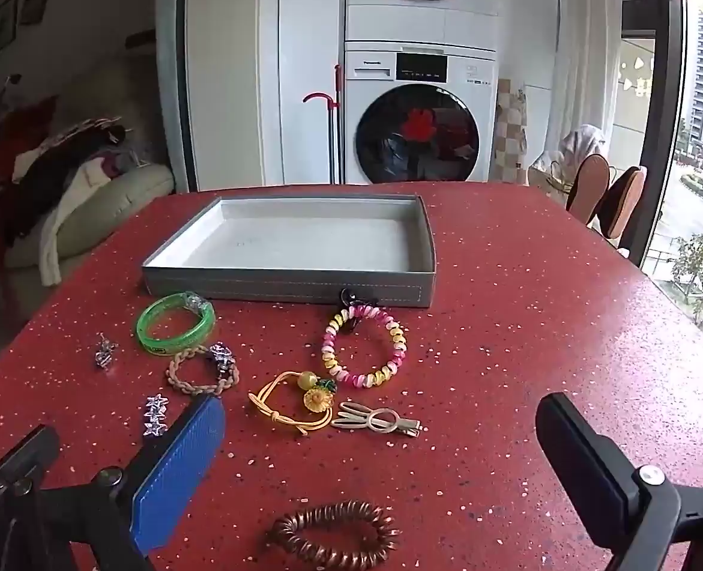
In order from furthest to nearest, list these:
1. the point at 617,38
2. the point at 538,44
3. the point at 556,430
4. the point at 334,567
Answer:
the point at 538,44, the point at 617,38, the point at 334,567, the point at 556,430

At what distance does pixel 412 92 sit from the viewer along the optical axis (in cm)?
126.0

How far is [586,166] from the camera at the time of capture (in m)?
0.848

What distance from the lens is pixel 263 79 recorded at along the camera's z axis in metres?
1.072

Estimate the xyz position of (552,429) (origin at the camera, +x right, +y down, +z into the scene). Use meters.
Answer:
(0.056, 0.041, 0.087)

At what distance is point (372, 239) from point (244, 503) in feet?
1.083

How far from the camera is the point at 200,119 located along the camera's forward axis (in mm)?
1091

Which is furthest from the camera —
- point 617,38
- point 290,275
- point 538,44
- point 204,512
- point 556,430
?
point 538,44

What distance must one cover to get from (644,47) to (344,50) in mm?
1201

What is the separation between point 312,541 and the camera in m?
0.154

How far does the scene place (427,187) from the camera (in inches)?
24.62

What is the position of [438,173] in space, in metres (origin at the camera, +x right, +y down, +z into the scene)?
(0.349, -0.458, 1.425)

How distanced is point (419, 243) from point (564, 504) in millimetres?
326

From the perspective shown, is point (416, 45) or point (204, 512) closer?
point (204, 512)

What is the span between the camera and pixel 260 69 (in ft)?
3.337

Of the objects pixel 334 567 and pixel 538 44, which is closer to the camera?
pixel 334 567

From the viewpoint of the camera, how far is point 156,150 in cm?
130.4

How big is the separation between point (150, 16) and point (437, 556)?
8.075 feet

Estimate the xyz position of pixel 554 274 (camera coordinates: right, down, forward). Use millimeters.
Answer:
(225, -13, 367)

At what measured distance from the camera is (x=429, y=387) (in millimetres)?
245

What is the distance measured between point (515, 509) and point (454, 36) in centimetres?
146.7

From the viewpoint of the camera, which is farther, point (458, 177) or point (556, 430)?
point (458, 177)

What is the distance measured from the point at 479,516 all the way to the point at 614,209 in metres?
1.066
